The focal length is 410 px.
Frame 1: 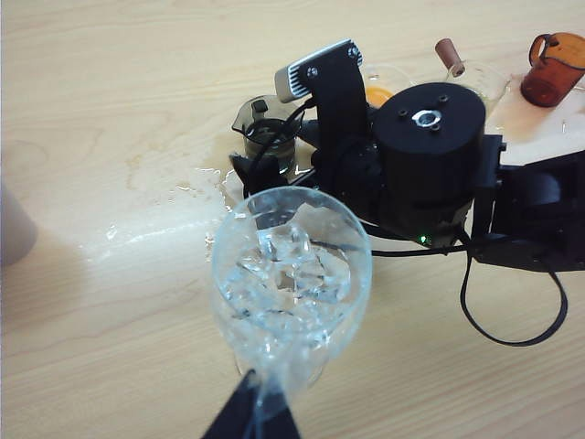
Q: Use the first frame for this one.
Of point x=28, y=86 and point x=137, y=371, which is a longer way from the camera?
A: point x=28, y=86
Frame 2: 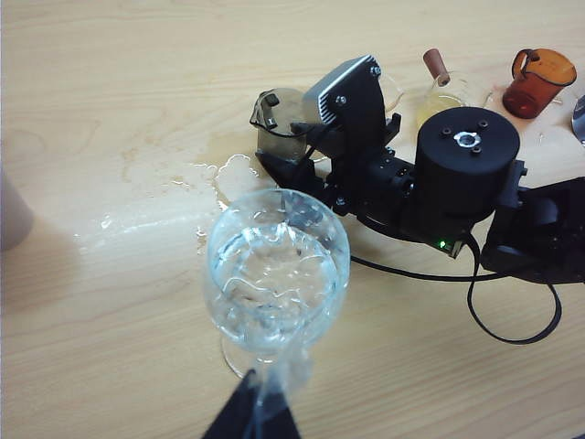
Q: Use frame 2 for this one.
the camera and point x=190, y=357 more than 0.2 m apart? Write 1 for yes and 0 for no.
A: 1
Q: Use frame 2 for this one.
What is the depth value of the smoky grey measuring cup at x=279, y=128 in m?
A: 0.386 m
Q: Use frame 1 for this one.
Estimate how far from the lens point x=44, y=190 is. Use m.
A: 0.398 m
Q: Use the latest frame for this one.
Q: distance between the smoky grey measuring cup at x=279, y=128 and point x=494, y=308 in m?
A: 0.267 m
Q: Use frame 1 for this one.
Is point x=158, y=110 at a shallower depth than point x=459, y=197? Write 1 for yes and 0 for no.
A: 0
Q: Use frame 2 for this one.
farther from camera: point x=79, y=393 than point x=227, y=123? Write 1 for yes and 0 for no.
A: 0
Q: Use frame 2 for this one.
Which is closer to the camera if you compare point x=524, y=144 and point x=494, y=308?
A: point x=494, y=308
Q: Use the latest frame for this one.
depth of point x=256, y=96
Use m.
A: 0.489 m
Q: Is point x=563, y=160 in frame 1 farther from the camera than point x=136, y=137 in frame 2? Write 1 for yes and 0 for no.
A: 0
